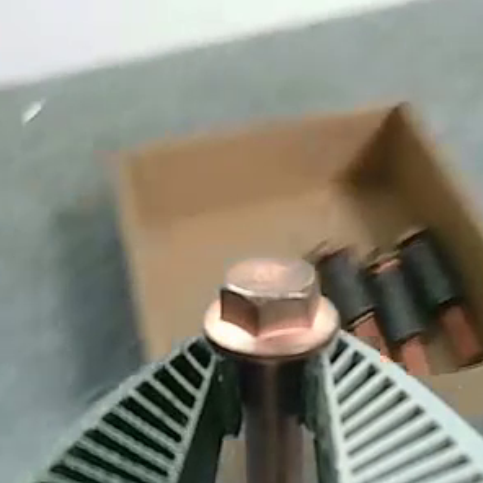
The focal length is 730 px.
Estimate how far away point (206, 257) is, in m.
0.365
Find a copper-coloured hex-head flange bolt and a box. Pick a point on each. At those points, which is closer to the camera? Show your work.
Copper-coloured hex-head flange bolt: pixel (433, 279), depth ≈ 33.9 cm
Box: pixel (273, 190), depth ≈ 38.7 cm
Comparison: 33.9 < 38.7
Answer: copper-coloured hex-head flange bolt
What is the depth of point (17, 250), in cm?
36.8
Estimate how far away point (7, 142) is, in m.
0.421
